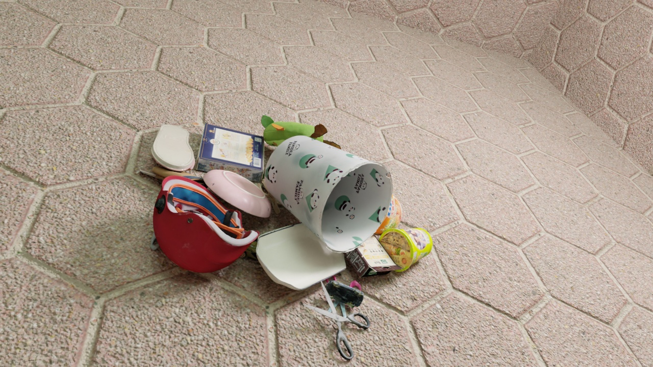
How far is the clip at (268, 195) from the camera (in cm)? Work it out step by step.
Edges: (260, 182), (279, 213)
Real size across the view ≈ 9.7 cm
Size in pixels = √((279 − 260)² + (213 − 182)²) = 36 px
Focal length ≈ 470 px
Depth = focal length × real size ÷ size in pixels = 470 × 9.7 ÷ 36 = 126.6 cm
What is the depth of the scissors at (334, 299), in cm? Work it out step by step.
Edges: (307, 304), (348, 360)
Real size across the view ≈ 15.0 cm
Size in pixels = √((348 − 307)² + (360 − 304)²) = 69 px
Depth = focal length × real size ÷ size in pixels = 470 × 15.0 ÷ 69 = 102.2 cm
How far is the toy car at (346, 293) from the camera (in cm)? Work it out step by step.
Edges: (325, 286), (362, 300)
Real size across the view ≈ 9.0 cm
Size in pixels = √((362 − 325)² + (300 − 286)²) = 40 px
Depth = focal length × real size ÷ size in pixels = 470 × 9.0 ÷ 40 = 105.8 cm
